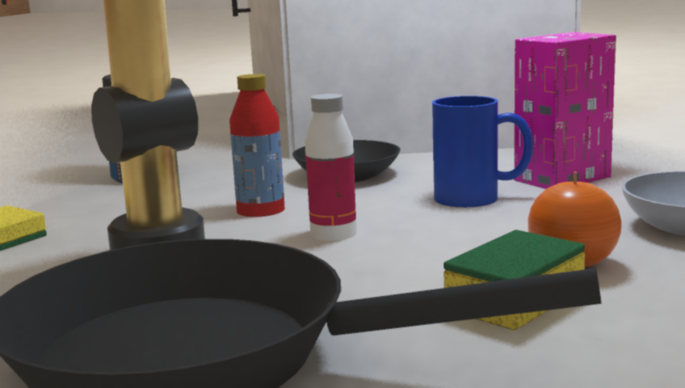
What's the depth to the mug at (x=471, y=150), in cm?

about 91.7 cm

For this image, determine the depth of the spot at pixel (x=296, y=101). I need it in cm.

about 116.7 cm

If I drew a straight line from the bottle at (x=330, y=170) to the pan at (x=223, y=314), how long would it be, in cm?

about 20.6 cm

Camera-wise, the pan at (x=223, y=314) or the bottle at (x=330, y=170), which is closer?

the pan

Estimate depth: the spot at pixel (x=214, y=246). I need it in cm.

about 71.9 cm

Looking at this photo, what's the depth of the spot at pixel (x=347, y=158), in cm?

about 83.3 cm

